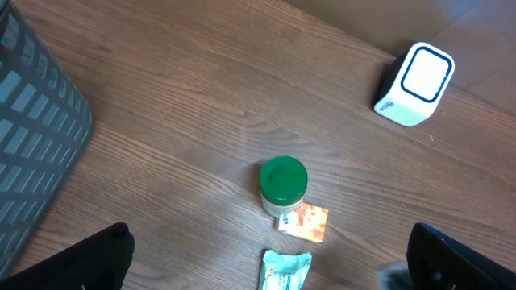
Does the width of the green-lidded jar fall short of 2 centimetres? Reply YES or NO.
Answer: NO
For the orange packet to reach the green-lidded jar, which vertical direction in the image does it need to move?
Answer: up
I'm curious, is the orange packet wider than 3 centimetres? Reply YES or NO.
Answer: YES
Answer up or down. In the frame, which way is the teal wrapper from the orange packet?
Answer: down
